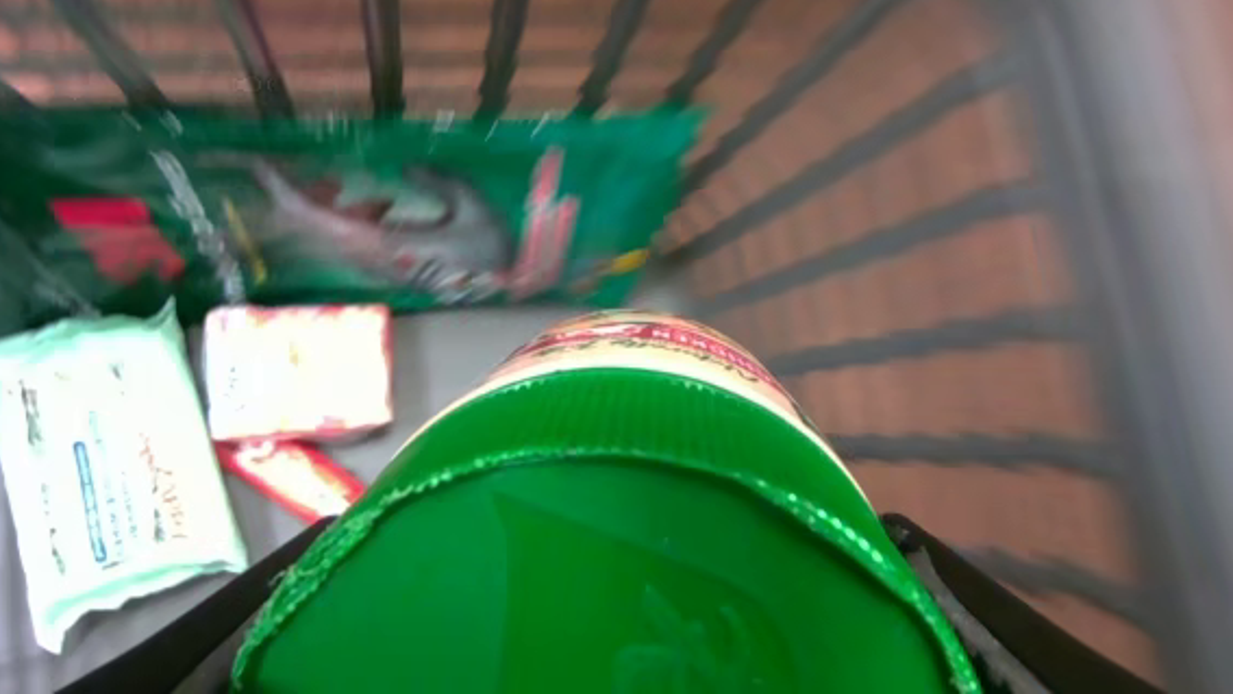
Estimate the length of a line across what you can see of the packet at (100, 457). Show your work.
Real size ≈ 11.4 cm
Endpoints: (61, 322), (140, 594)
Size in the image = √((140 − 61)² + (594 − 322)²) = 283 px
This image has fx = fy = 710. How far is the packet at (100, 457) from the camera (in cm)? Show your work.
Depth = focal length × real size / size in the image = 710 × 11.4 / 283 = 28.6 cm
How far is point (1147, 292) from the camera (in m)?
0.164
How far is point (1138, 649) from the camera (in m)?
0.176
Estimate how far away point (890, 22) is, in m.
0.205
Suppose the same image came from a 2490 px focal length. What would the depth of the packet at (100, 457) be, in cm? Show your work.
Depth = focal length × real size / size in the image = 2490 × 11.4 / 283 = 100.3 cm
